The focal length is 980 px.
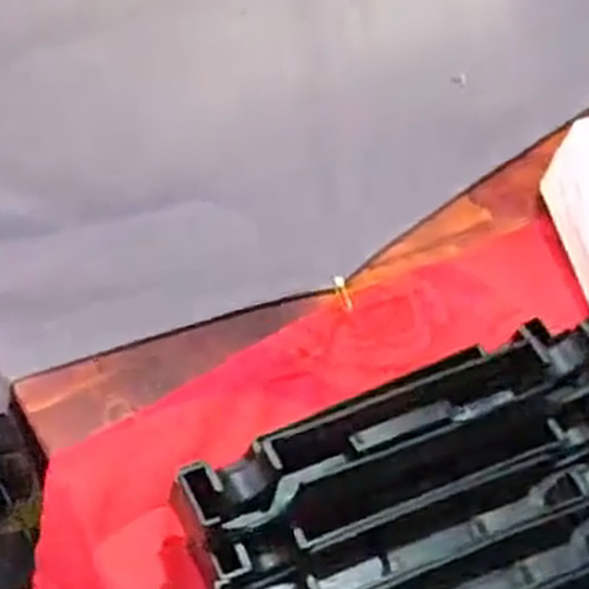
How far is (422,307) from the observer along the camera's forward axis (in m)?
0.535

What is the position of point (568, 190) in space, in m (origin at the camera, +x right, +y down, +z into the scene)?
(0.141, -0.052, 0.550)

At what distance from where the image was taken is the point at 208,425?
18.54 inches

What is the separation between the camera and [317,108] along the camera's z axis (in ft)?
2.070

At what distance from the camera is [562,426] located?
0.442 m

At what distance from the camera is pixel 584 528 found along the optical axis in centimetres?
43.8

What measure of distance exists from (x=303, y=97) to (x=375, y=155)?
0.066 metres

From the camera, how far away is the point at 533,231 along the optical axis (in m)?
0.575

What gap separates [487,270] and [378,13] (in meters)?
0.206

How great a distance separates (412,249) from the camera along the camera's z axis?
0.564 metres

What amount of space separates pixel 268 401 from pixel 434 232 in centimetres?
15.0

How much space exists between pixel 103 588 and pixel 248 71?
0.351m

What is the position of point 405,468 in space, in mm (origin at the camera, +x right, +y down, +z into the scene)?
(45, 73, 414)

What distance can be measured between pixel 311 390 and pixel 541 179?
19.3 centimetres

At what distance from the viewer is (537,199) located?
23.10 inches

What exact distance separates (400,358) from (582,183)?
13.0cm

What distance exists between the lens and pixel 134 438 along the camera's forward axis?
18.03 inches

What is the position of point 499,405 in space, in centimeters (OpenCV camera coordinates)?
(8.5, 4.8, 42.7)
